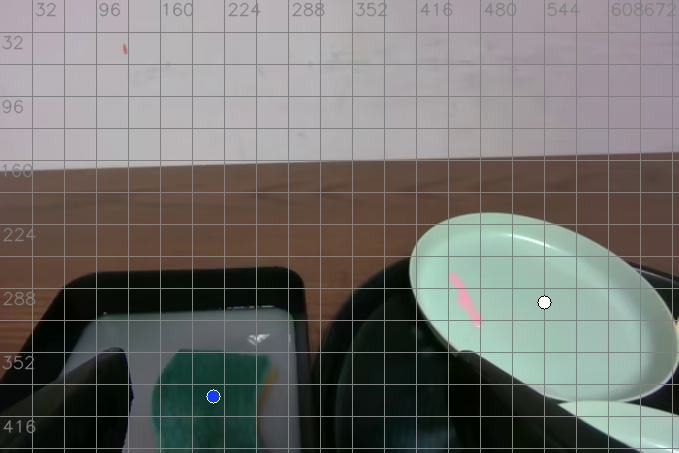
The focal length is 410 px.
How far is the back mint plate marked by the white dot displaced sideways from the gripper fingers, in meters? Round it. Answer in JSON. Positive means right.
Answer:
{"right_m": 0.20}
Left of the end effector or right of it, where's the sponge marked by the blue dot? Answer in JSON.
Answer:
{"value": "left"}
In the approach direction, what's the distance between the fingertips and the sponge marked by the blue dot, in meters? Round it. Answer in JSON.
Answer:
{"value_m": 0.10}
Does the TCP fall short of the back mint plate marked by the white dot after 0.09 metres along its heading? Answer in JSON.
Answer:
{"value": true}
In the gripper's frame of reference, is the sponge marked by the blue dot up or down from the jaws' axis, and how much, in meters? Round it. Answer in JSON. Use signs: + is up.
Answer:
{"up_m": -0.12}
